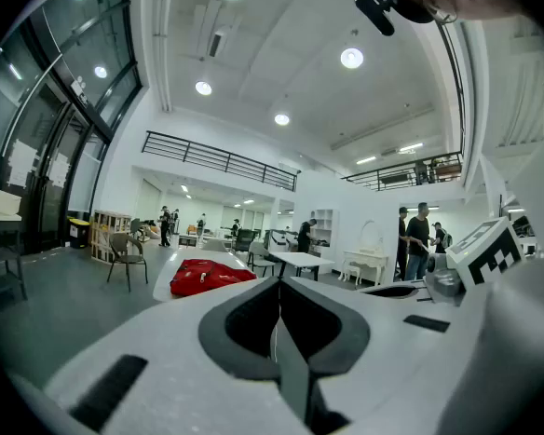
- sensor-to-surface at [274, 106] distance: 4.76 m
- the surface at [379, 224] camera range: 2.91 m
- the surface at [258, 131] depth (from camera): 5.18 m
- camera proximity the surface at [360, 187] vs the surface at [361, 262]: the surface at [361, 262]
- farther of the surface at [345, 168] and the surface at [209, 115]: the surface at [345, 168]
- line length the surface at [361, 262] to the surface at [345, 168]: 6.66 m
